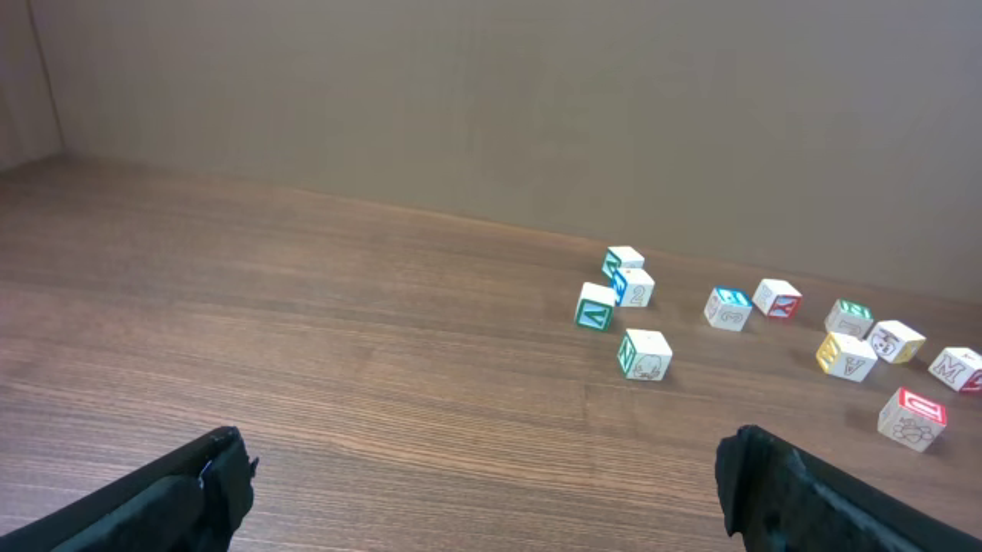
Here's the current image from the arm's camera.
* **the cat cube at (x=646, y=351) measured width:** 4.0 centimeters
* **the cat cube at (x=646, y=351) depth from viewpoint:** 38.3 centimeters
